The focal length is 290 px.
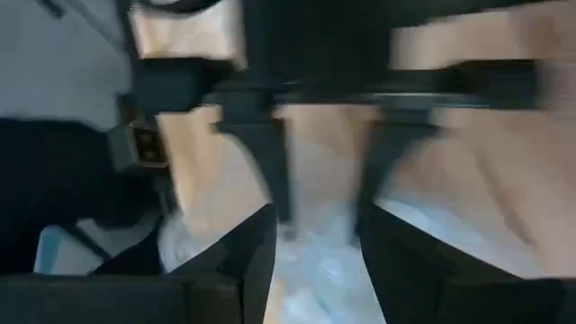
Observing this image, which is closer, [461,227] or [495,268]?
[495,268]

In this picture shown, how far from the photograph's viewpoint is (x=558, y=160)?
0.247m

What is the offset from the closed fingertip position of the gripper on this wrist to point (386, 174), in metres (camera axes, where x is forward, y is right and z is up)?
(0.055, 0.045, 0.012)

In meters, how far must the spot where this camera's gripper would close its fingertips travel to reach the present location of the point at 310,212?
0.184

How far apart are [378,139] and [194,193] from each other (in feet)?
0.745

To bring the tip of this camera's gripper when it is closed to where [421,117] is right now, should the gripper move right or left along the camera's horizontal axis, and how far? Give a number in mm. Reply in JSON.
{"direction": "right", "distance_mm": 57}

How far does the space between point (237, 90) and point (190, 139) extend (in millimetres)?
189

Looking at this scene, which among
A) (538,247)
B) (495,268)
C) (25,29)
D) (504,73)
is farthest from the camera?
(25,29)

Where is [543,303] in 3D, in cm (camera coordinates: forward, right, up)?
(3.8, 3.3, -1.8)

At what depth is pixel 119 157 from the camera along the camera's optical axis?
27.4 centimetres

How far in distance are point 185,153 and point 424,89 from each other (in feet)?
0.846

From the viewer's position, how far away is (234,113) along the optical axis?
0.159 m

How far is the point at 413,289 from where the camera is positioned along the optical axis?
0.069 meters

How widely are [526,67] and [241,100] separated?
13.6 cm

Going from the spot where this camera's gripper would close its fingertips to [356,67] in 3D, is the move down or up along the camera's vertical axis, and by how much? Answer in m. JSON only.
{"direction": "up", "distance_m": 0.055}

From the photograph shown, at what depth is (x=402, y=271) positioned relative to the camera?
7.3 centimetres

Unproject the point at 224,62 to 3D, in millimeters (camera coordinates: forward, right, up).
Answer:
(166, -36, 57)

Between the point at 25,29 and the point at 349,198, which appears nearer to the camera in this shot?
the point at 349,198

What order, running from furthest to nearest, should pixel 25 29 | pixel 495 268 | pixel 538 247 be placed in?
pixel 25 29 > pixel 538 247 > pixel 495 268

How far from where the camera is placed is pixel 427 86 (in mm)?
141

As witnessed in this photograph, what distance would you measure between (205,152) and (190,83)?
0.561 ft

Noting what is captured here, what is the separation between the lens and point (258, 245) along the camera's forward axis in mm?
71

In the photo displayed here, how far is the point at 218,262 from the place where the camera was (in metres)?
0.062

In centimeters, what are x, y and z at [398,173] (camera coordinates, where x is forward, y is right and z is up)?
(27.5, 10.4, -0.9)

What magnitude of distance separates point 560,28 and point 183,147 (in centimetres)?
37.8

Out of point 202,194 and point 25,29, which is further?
point 25,29

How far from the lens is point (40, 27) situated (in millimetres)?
1358
